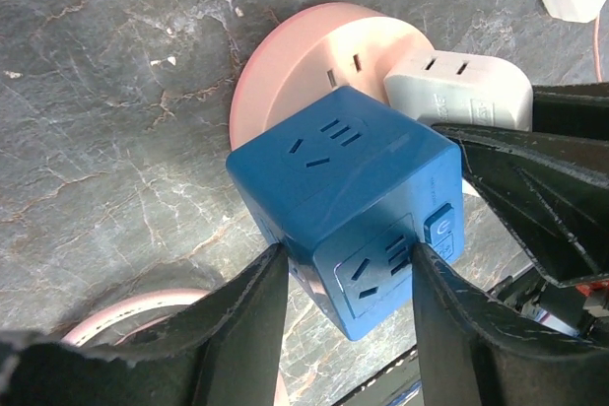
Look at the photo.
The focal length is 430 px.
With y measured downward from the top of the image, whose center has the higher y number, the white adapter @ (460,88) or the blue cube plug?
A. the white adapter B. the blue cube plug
B
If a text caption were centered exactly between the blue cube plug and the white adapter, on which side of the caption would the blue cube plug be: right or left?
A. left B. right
A
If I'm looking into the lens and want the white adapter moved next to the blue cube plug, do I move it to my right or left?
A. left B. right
B
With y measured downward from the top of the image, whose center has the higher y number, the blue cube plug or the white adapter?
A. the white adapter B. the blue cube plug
B
